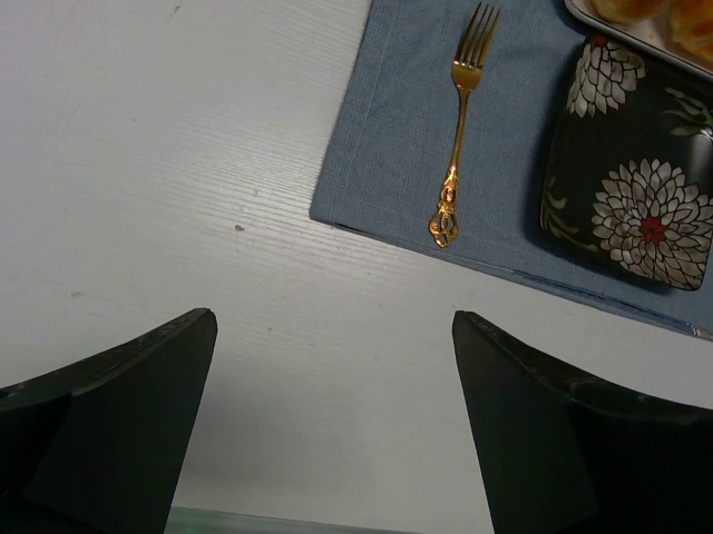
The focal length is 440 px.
Query: What depth does the camera see the surface at (x=588, y=149) at?
A. 0.396 m
B. 0.272 m
C. 0.187 m
D. 0.577 m
Result: A.
Query: Of the surface at (x=168, y=397) and the surface at (x=189, y=245), which is a longer way from the camera?
A. the surface at (x=189, y=245)
B. the surface at (x=168, y=397)
Result: A.
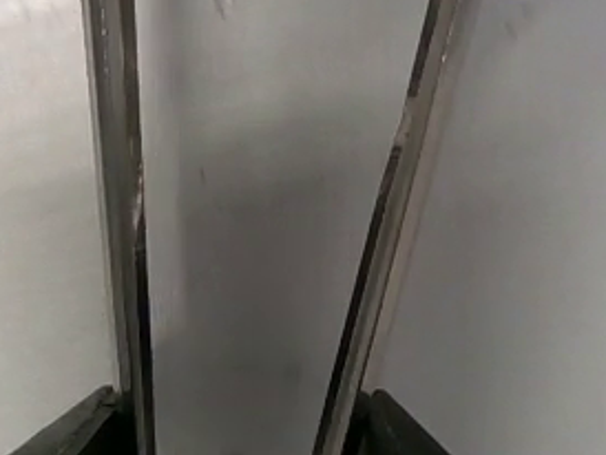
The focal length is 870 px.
Query: What depth does the camera see the surface at (x=120, y=58) at?
A. 0.136 m
B. 0.079 m
Result: A.
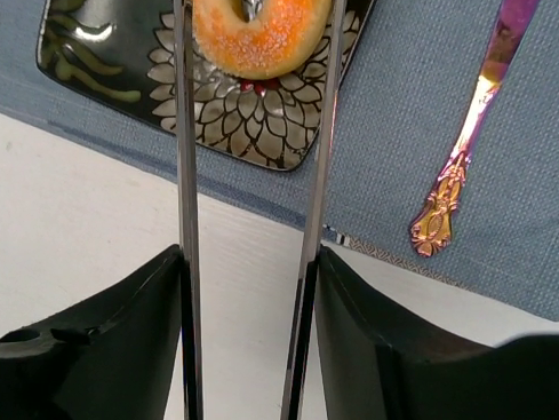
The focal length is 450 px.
Query: What depth does the camera see the surface at (x=514, y=222) at?
A. 0.514 m
B. 0.141 m
C. 0.269 m
D. 0.980 m
Result: C.
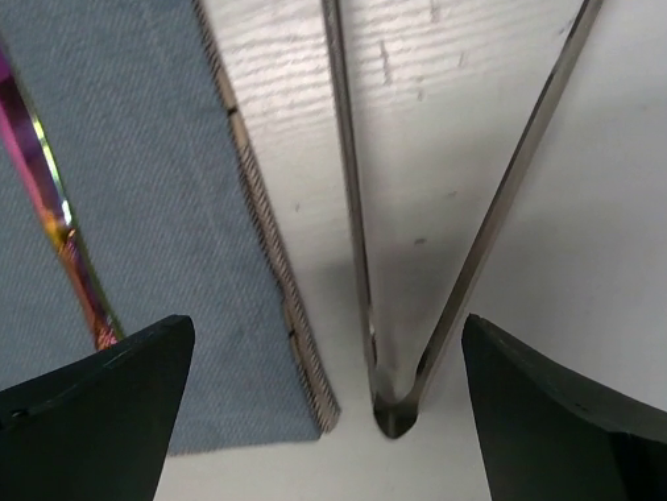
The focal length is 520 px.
Query: What depth does the camera see the surface at (x=260, y=256) at?
A. 0.471 m
B. 0.218 m
Result: B.
